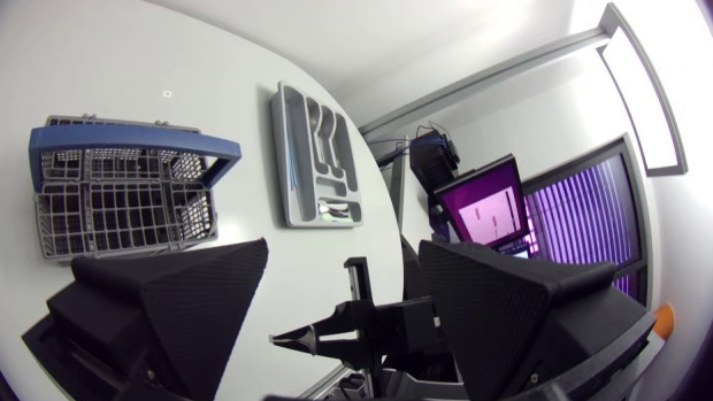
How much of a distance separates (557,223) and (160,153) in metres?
2.622

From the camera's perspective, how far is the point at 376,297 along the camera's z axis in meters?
0.734

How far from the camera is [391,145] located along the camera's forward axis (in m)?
1.609

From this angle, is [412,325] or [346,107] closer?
[412,325]

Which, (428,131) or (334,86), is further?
(428,131)

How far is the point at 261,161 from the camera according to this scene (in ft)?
1.731

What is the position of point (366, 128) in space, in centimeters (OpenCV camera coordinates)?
(4.1, -29.1, 102.1)

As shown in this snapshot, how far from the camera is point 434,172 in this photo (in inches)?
55.04

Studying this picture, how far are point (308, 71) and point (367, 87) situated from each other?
0.330 metres

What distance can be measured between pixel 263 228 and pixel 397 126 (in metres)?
0.686

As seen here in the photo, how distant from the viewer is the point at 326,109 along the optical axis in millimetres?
736

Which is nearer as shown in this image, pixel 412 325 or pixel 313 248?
pixel 412 325

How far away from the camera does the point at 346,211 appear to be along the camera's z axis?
74.0 centimetres

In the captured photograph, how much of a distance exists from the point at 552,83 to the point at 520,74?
58.65 inches

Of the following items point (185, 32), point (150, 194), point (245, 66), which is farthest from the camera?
point (245, 66)

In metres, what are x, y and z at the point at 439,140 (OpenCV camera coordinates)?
(0.463, -0.324, 1.362)

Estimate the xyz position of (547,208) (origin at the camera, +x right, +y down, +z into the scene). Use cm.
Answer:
(172.0, 10.8, 188.4)

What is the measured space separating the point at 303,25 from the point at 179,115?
471 millimetres

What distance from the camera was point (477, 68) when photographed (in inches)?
44.42

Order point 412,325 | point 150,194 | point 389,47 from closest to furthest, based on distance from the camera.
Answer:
point 412,325, point 150,194, point 389,47

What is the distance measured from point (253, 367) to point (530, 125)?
2.310m

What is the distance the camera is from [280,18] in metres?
0.570

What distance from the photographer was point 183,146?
0.172 metres
